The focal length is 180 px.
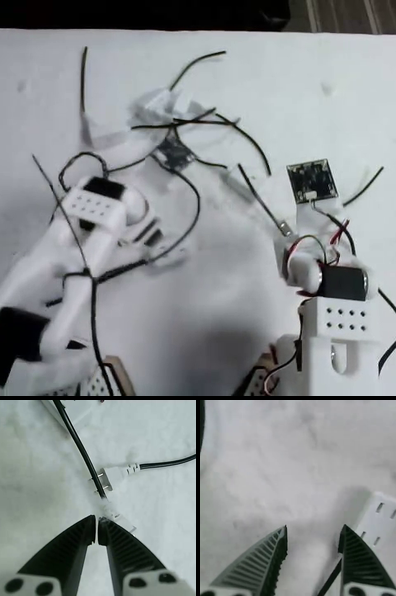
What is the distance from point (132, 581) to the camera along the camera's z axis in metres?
0.075

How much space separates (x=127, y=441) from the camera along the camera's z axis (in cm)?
18.5

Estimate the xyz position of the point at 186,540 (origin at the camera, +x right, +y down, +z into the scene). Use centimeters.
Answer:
(8.9, 4.3, 18.6)

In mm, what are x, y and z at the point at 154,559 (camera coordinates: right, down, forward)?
(27, 30, 90)

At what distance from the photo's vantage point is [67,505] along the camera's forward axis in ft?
0.587

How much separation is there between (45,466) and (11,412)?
0.194ft

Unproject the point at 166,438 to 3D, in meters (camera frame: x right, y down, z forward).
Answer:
(0.070, -0.060, 0.188)

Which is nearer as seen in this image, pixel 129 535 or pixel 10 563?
pixel 129 535

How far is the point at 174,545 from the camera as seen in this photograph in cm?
18.5

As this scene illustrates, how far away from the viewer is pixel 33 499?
0.580 ft

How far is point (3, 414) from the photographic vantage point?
0.579 feet

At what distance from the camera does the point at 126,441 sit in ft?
0.605

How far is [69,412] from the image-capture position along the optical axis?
0.166m

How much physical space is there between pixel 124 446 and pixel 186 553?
124 mm

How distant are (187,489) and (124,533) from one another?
110mm

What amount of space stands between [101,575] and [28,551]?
7.2 centimetres

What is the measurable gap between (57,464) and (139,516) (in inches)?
3.72

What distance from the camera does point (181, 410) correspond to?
19.0cm

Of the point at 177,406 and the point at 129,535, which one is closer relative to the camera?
the point at 129,535

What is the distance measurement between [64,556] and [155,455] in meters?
0.139
